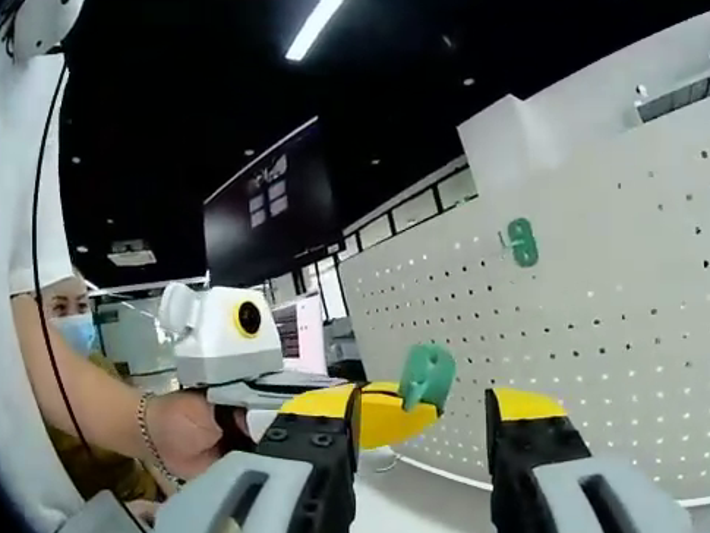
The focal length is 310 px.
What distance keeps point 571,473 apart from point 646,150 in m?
0.233

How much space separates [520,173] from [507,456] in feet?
9.231

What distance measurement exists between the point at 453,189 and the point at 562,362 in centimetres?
386.1

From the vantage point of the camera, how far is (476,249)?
29.7 centimetres

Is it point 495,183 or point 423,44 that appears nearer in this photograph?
point 423,44

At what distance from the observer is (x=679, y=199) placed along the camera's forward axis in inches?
4.85

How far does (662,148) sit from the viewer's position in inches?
5.01

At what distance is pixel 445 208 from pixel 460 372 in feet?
12.687

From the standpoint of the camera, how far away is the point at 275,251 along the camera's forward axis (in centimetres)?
80.8

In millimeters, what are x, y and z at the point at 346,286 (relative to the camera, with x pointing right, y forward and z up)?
(-15, 534, -34)

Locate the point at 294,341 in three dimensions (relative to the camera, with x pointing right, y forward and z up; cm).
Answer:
(-18.3, 89.5, -22.3)

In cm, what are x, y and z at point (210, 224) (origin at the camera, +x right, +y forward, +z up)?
(-52.2, 101.2, 13.6)

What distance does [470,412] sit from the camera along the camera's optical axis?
1.089 ft

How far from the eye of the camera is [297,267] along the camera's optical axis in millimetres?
768

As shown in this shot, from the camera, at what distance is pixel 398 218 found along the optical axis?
4.746 metres

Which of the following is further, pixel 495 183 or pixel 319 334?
pixel 495 183

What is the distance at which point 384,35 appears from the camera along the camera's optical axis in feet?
6.174

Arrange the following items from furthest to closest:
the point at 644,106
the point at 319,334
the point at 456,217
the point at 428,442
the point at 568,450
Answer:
1. the point at 644,106
2. the point at 319,334
3. the point at 428,442
4. the point at 456,217
5. the point at 568,450

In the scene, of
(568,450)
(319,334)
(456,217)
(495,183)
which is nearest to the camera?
(568,450)

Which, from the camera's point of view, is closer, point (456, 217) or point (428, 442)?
point (456, 217)

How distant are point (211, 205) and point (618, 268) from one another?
112.4 centimetres

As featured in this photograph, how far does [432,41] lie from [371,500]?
8.894 feet

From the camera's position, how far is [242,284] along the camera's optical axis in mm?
910
